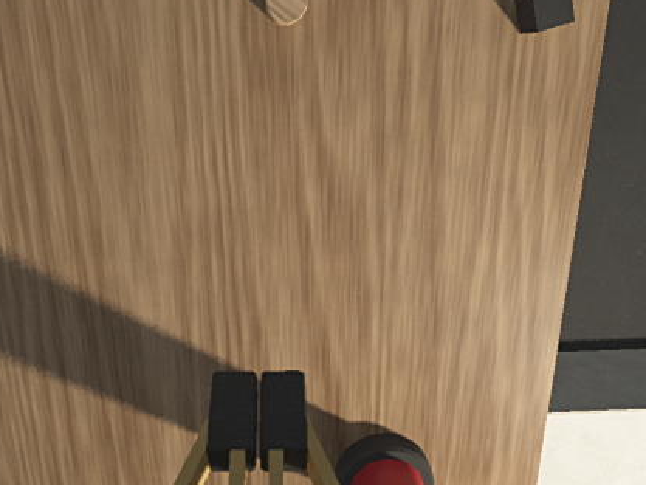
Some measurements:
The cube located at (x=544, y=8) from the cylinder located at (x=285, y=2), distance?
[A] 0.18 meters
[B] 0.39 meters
[A] 0.18 meters
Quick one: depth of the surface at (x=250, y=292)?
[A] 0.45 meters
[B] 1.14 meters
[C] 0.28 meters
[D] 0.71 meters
[A] 0.45 meters
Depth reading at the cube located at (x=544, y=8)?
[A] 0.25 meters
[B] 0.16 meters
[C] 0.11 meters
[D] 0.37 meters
[D] 0.37 meters
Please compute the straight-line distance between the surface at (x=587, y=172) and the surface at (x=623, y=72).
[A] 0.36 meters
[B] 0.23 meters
[B] 0.23 meters
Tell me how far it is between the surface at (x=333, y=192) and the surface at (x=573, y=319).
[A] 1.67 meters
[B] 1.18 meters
[B] 1.18 meters
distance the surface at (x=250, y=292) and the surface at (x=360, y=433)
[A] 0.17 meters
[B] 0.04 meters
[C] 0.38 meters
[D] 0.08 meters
[A] 0.17 meters
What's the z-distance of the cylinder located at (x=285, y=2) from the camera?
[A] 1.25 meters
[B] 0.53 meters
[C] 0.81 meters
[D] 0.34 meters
[D] 0.34 meters
